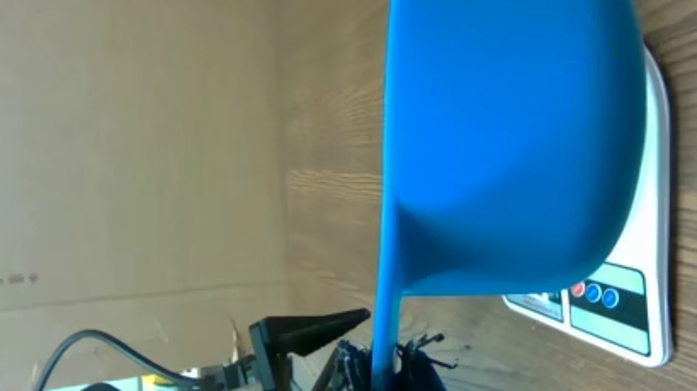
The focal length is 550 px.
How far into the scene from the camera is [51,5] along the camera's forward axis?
898mm

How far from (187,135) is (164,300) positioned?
0.31m

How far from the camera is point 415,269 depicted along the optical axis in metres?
0.09

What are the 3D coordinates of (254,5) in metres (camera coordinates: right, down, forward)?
(-0.175, -0.357, 1.043)

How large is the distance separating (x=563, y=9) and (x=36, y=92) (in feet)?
3.27

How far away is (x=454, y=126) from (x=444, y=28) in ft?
0.05

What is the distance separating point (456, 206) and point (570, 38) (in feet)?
0.10

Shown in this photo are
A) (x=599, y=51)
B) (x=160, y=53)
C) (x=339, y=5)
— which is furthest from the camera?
(x=160, y=53)

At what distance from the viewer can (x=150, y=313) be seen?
1069 mm

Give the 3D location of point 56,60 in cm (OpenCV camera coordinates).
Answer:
(-46.6, -21.8, 91.8)

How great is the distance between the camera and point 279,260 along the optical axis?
115.6 centimetres

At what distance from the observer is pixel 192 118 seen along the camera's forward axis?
3.385ft

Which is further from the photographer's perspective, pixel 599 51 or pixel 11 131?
pixel 11 131

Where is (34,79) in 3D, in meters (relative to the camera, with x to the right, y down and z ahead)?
(-0.496, -0.186, 0.912)

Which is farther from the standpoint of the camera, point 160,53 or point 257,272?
point 257,272

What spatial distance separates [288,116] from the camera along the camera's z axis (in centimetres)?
107.0

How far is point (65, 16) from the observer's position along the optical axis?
0.91 m

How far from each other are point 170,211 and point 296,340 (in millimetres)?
683

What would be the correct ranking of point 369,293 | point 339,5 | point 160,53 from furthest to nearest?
1. point 160,53
2. point 339,5
3. point 369,293

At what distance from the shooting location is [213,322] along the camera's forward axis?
1117 millimetres

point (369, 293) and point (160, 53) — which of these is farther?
point (160, 53)

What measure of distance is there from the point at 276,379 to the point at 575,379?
21.9 cm

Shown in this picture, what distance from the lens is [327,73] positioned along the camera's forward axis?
86.1 centimetres
